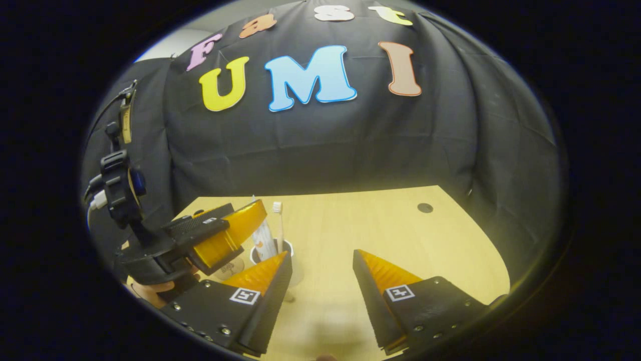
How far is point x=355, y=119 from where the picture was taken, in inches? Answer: Point x=355, y=119 sits about 21.2 inches away.
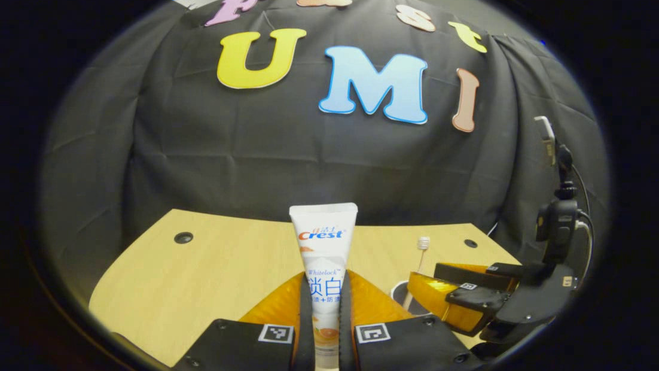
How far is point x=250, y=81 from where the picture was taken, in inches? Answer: Point x=250, y=81 sits about 23.6 inches away.
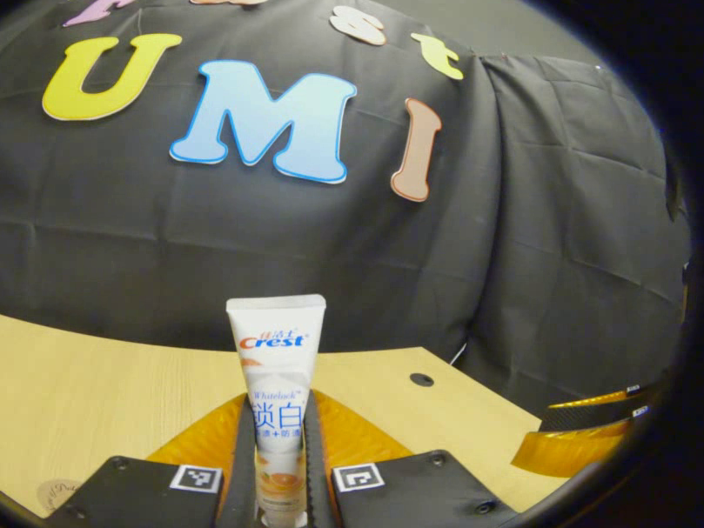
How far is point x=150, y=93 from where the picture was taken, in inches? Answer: Point x=150, y=93 sits about 16.1 inches away.
